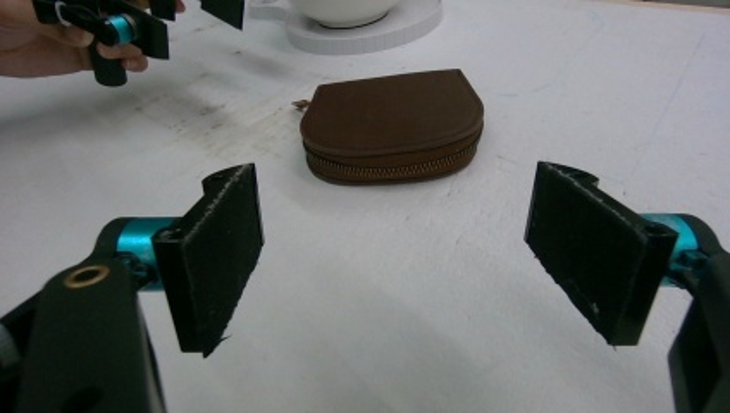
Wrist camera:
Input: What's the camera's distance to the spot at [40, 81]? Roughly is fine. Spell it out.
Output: sixteen inches
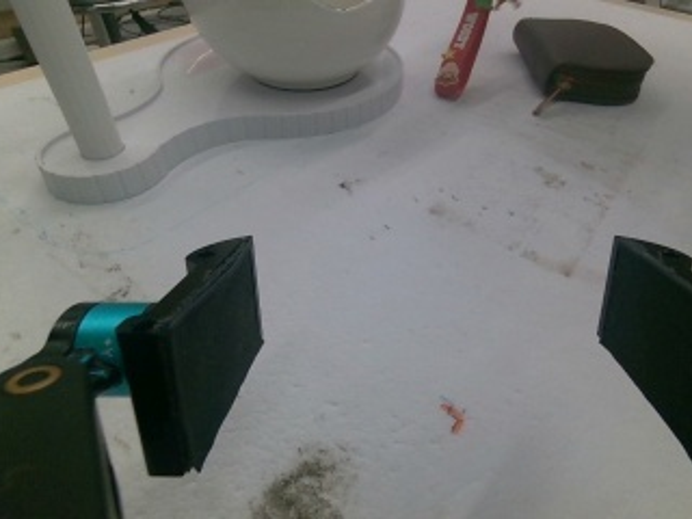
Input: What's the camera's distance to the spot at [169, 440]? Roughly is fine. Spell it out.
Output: three inches
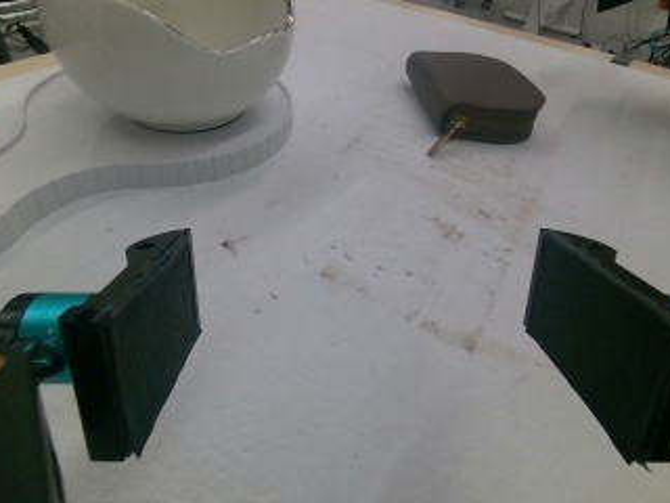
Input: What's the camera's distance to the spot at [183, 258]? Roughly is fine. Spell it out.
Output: four inches
